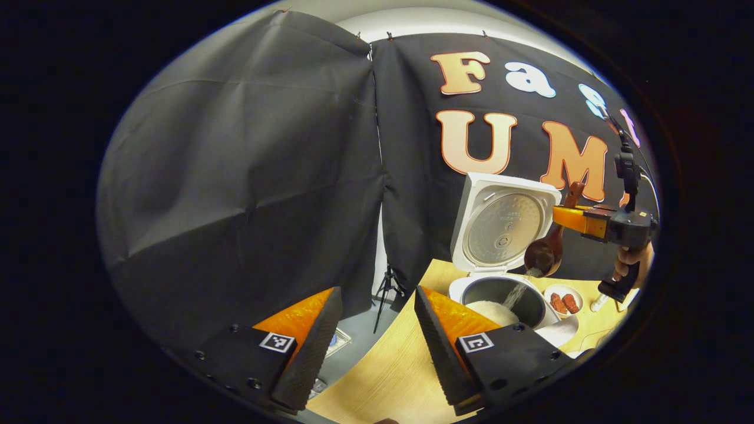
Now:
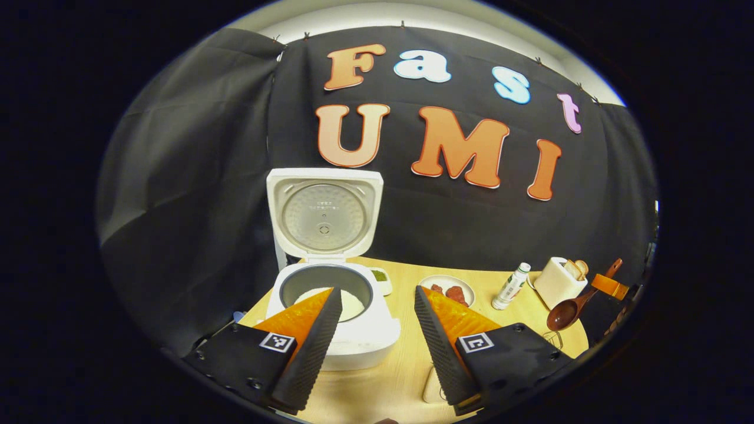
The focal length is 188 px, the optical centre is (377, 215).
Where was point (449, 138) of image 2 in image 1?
[569, 153]
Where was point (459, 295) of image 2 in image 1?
[571, 302]
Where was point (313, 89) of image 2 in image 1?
[426, 92]
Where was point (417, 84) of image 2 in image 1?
[531, 97]
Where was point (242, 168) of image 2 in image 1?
[358, 170]
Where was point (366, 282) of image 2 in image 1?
[535, 295]
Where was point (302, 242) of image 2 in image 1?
[475, 255]
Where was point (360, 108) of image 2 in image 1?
[487, 117]
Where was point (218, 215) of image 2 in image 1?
[332, 220]
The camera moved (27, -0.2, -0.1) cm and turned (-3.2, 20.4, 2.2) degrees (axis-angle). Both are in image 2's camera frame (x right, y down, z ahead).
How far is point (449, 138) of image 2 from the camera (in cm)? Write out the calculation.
Same point in image 1: (569, 153)
Lens distortion: too large to triangulate
Estimated depth: about 60.0 cm
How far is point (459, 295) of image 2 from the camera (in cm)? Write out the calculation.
Same point in image 1: (571, 302)
Lens distortion: too large to triangulate
Estimated depth: about 51.6 cm
